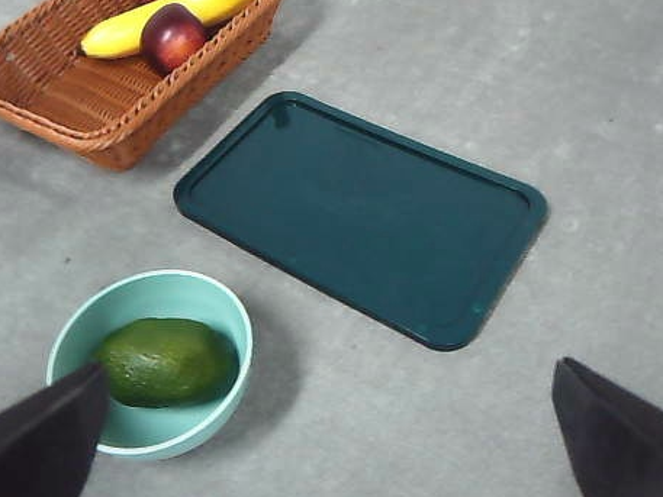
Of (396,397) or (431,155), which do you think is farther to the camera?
(431,155)

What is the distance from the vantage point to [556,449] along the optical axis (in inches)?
15.61

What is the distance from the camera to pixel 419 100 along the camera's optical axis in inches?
23.18

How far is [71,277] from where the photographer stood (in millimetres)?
498

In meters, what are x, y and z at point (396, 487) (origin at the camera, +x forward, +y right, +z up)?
(0.390, 0.038, -0.140)

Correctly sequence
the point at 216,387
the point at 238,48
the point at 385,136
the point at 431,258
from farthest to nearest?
the point at 238,48 > the point at 385,136 > the point at 431,258 > the point at 216,387

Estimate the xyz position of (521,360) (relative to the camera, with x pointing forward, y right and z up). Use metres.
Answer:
(0.432, 0.124, -0.073)

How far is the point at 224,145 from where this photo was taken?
0.564 m

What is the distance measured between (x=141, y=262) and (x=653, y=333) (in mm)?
367

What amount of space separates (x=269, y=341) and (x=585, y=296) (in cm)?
22.2

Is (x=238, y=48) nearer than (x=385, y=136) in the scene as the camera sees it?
No

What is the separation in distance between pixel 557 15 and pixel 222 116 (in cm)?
35.0

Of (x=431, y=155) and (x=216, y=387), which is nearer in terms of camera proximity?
(x=216, y=387)

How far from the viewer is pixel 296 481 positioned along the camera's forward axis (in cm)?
39.6

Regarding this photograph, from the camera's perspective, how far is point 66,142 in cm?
50.0

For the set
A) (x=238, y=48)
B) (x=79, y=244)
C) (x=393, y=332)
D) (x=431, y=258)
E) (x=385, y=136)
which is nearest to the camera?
(x=393, y=332)

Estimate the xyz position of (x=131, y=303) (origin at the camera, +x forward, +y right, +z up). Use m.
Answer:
(0.428, -0.130, -0.036)

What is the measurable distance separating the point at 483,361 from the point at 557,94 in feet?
0.909

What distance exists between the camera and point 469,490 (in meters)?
0.386

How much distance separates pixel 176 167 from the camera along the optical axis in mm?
559

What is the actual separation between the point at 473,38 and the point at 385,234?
0.259 m

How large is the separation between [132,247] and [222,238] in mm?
70

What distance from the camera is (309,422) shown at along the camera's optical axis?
41.8cm
